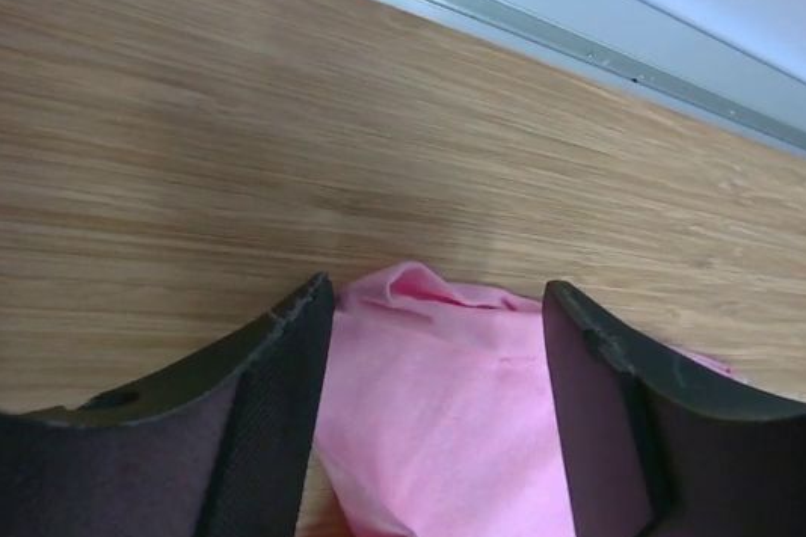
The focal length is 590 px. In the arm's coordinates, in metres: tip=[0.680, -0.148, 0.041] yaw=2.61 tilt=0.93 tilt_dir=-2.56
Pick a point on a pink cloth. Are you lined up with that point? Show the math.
Pink cloth: at (438, 444)
Spot straight below the gripper: (412, 275)
Gap right in the image ≈ 0.009 m
Gap up in the image ≈ -0.051 m
Image right, in the arm's axes = (cos(yaw), sin(yaw)) = (cos(2.61), sin(2.61)) = (-0.862, 0.507)
Image up, in the arm's axes = (-sin(yaw), cos(yaw)) = (-0.507, -0.862)
Move = gap right × image right + gap up × image up = 0.009 × (-0.862, 0.507) + (-0.051) × (-0.507, -0.862) = (0.018, 0.049) m
New position = tip + move = (0.680, -0.148) + (0.018, 0.049) = (0.698, -0.099) m
Length of the move = √(0.018² + 0.049²) = 0.052 m
Lined up (within 0.02 m)? 0.052 ≥ 0.02, so no
